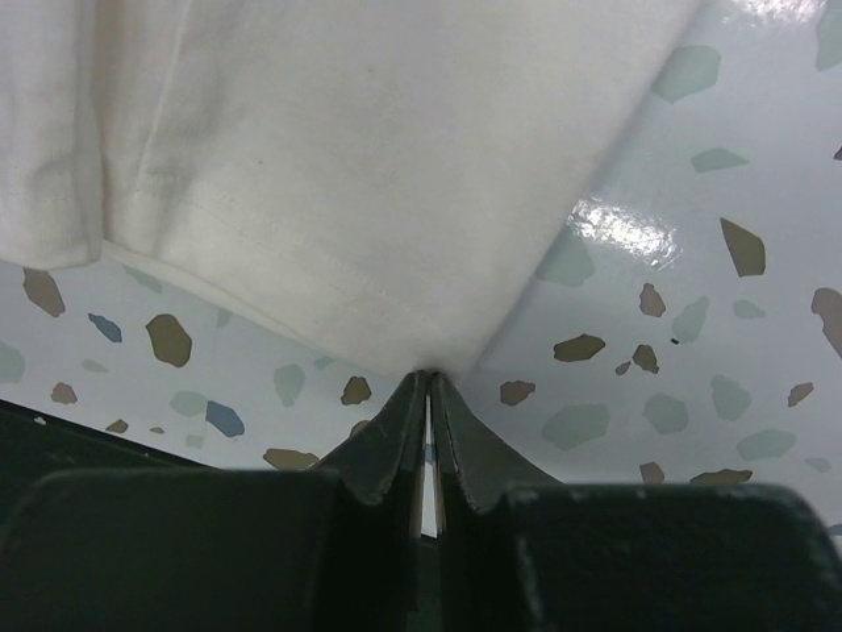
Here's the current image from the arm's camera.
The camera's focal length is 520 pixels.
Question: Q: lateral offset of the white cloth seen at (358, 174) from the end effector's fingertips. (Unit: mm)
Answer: The left/right displacement of the white cloth seen at (358, 174) relative to the tool tip is 16 millimeters to the left.

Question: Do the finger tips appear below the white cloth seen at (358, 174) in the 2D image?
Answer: Yes.

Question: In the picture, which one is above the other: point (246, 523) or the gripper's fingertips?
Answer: The gripper's fingertips appear above point (246, 523) in the picture.

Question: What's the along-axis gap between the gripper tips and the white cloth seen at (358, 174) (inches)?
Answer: The gripper's remaining advance to be level with the white cloth seen at (358, 174) is 1.0 inches.

